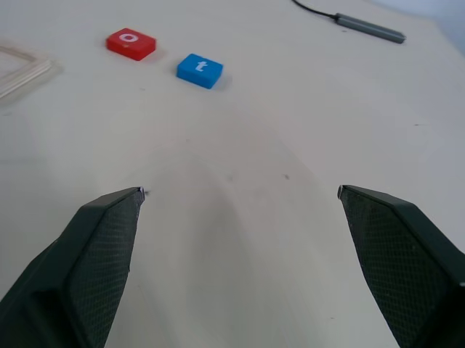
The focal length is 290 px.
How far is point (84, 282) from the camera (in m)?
0.061
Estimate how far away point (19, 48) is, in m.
0.226
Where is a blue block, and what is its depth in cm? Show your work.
Location: (202, 72)
Edges: (180, 63), (219, 78)
Apparent size = sqrt((219 - 180)^2 + (78 - 63)^2) = 42 px
Physical size ≈ 3.6 cm
Distance = focal length * physical size / apparent size = 290 * 3.6 / 42 = 24.9 cm
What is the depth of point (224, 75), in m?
0.268
